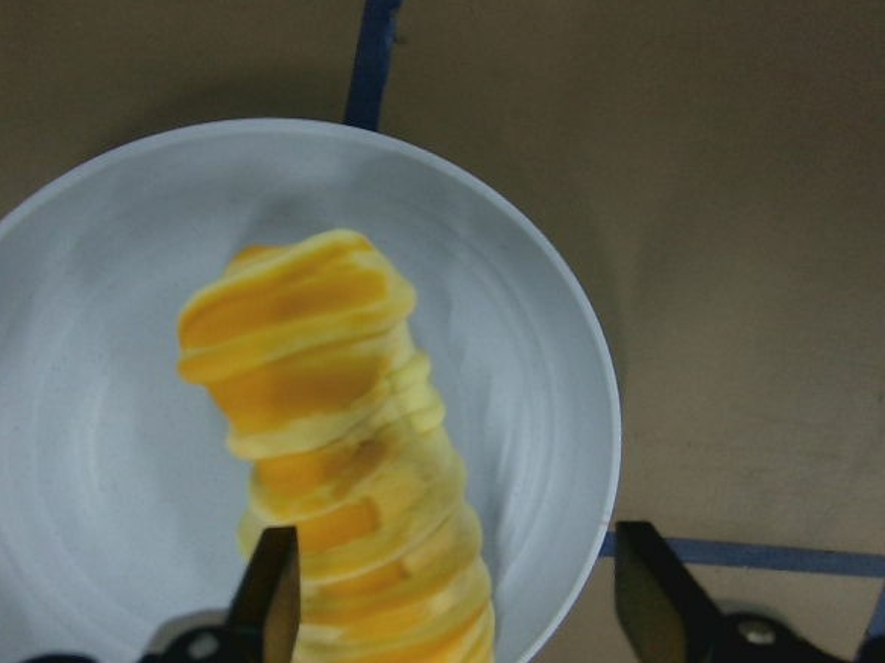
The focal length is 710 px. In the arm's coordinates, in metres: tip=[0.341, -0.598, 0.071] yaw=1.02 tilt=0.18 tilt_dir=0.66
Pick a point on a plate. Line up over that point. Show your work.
Plate: pixel (81, 484)
Going straight down, the gripper lands at: (434, 510)
Offset right in the image ≈ -0.098 m
Offset up in the image ≈ -0.005 m (as if seen from straight overhead; perspective puts the point's pixel above the landing spot)
Image right, in the arm's axes = (cos(yaw), sin(yaw)) = (cos(1.02), sin(1.02)) = (0.523, 0.852)
Image up, in the arm's axes = (-sin(yaw), cos(yaw)) = (-0.852, 0.523)
Move = offset right × image right + offset up × image up = -0.098 × (0.523, 0.852) + (-0.005) × (-0.852, 0.523) = (-0.047, -0.086) m
New position = tip + move = (0.341, -0.598) + (-0.047, -0.086) = (0.294, -0.684) m
Distance to move = √((-0.047)² + (-0.086)²) = 0.098 m
Lined up to begin with (within 0.02 m)? 0.098 ≥ 0.02, so no
